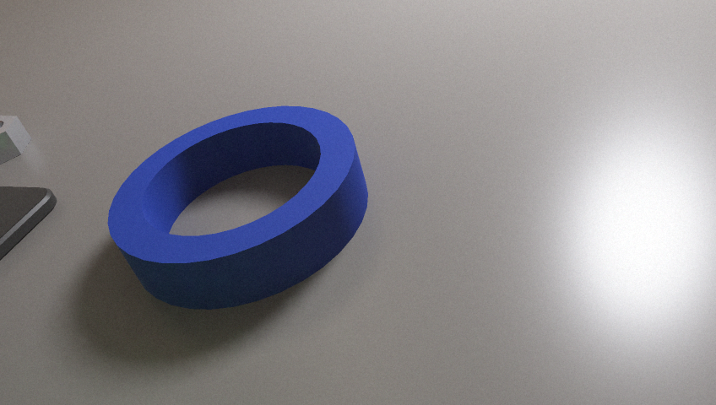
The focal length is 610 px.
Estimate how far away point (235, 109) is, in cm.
35.2
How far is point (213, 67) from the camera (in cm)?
41.0
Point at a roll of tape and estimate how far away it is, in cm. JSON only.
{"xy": [255, 245], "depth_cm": 21.0}
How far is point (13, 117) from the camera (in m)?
0.376
